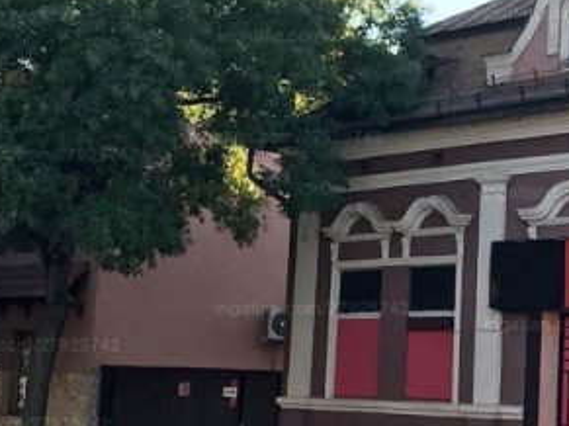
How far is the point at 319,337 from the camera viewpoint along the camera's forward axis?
21.8 metres

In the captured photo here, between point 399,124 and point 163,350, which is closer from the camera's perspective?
point 399,124

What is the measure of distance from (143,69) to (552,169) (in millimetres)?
5273

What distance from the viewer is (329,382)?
2158cm

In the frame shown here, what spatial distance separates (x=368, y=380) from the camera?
68.8ft

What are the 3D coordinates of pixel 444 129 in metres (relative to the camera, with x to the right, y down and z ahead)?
(2.19, -1.14, 19.98)

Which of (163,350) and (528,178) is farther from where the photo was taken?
(163,350)

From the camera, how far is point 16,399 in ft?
90.4

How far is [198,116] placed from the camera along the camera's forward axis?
68.2 feet

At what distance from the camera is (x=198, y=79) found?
61.4ft

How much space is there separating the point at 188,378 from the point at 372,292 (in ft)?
17.0

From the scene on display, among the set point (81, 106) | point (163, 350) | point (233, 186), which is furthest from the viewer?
point (163, 350)

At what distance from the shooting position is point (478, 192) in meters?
19.5

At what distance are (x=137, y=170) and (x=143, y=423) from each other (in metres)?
7.22

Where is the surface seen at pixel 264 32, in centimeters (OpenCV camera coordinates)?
(-26, -239, 1939)

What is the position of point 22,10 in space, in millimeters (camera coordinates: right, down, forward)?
(-3188, -2486, 18324)

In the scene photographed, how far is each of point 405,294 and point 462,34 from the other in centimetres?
410

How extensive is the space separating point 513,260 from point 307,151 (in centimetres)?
360

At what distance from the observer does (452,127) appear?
19854 mm

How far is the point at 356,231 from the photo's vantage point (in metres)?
21.4

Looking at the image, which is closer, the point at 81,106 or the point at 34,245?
the point at 81,106

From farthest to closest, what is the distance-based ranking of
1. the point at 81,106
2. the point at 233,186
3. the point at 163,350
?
the point at 163,350 → the point at 233,186 → the point at 81,106

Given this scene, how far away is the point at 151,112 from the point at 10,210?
2.06 m
